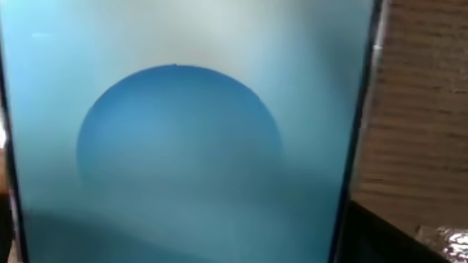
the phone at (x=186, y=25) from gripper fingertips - 5 cm
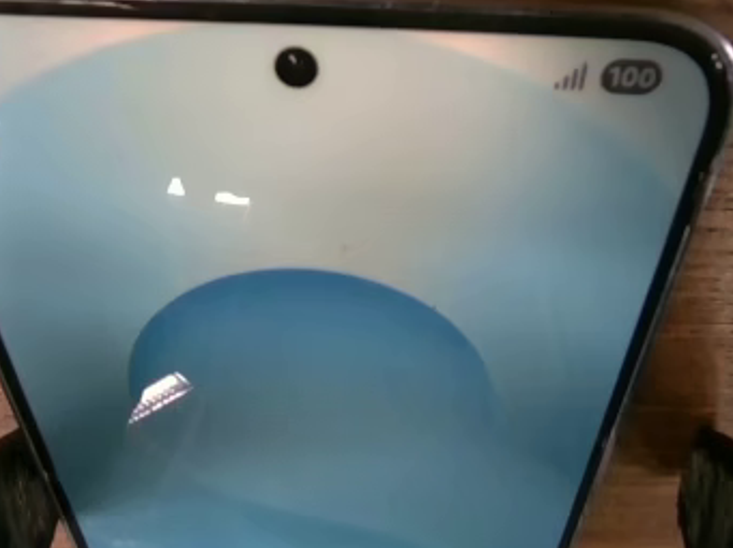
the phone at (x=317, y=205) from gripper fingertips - 5 cm
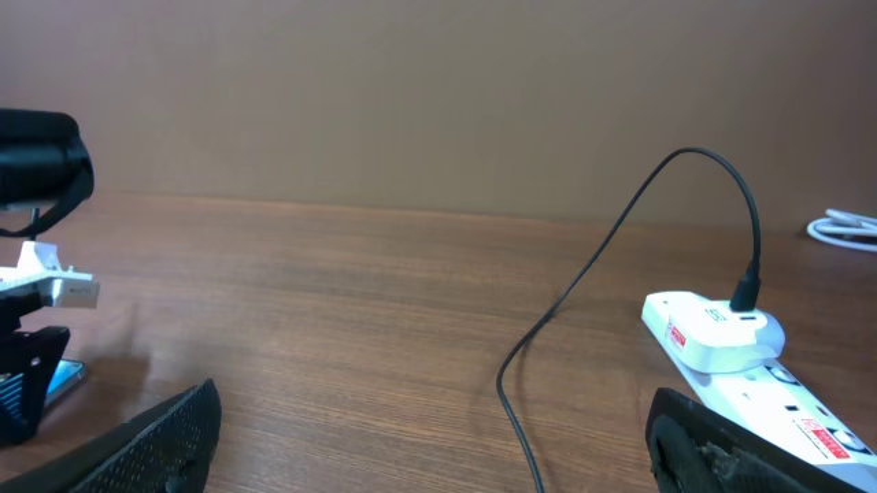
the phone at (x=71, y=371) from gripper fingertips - 40 cm
